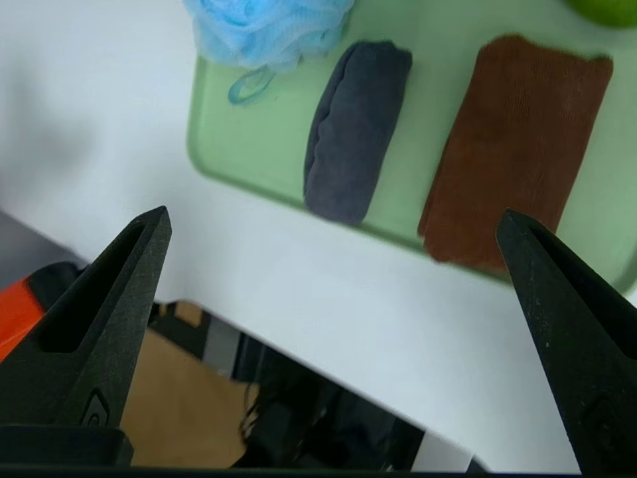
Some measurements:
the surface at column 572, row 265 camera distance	10.3cm
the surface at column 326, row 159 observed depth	31.4cm
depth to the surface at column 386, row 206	34.8cm
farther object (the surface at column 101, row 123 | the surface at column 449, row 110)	The surface at column 101, row 123
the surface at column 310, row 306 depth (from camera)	39.2cm
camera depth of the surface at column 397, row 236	34.7cm
